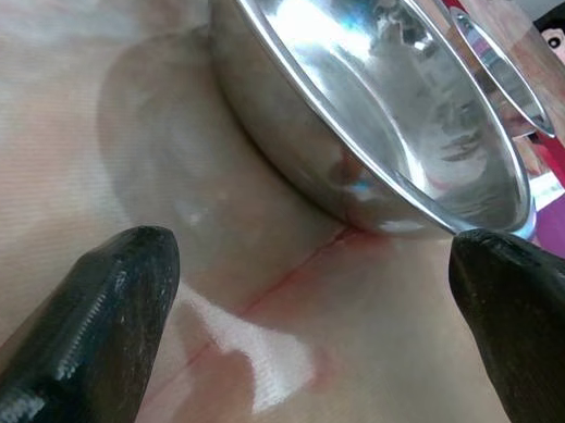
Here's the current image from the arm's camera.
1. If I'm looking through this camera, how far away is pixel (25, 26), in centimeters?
12.8 centimeters.
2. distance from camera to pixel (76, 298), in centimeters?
6.5 centimeters.
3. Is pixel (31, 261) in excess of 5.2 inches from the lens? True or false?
False.
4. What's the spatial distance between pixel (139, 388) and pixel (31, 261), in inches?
1.6 inches.
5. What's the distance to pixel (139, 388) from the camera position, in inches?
3.1 inches.
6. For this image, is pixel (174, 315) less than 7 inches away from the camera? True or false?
True.
